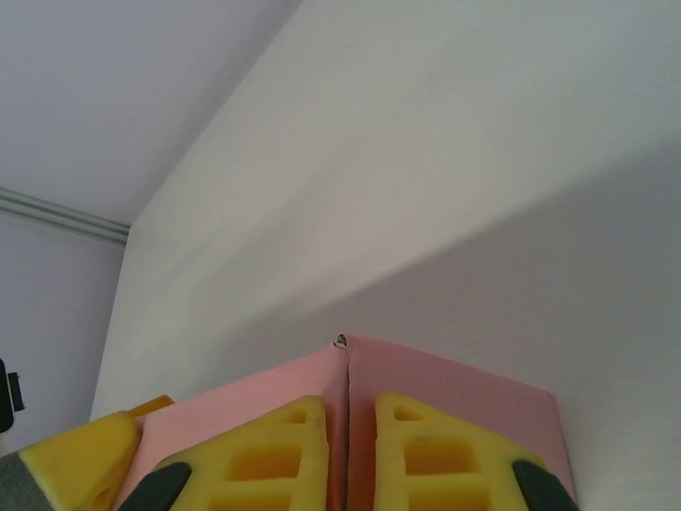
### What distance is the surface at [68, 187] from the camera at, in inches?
Somewhere near 30.2 in.

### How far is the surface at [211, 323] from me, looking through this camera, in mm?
400 mm or so.

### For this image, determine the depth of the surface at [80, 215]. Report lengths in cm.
Approximately 81.0 cm.

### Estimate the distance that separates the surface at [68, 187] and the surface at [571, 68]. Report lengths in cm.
That's roughly 84.6 cm.

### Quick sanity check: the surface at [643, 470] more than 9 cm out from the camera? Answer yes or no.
Yes

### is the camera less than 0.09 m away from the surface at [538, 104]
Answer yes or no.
No

